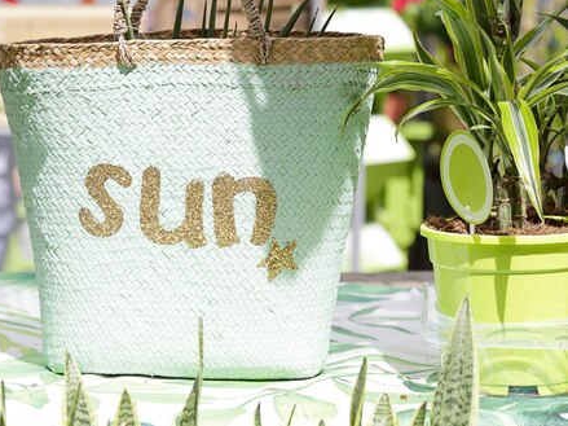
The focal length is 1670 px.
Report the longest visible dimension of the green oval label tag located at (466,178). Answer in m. 0.091 m, roughly.
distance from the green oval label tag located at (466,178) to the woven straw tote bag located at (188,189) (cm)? Looks like 27.5 cm.
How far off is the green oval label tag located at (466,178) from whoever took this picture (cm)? It's about 160.5 cm away.
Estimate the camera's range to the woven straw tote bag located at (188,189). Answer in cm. It's about 167.5 cm away.
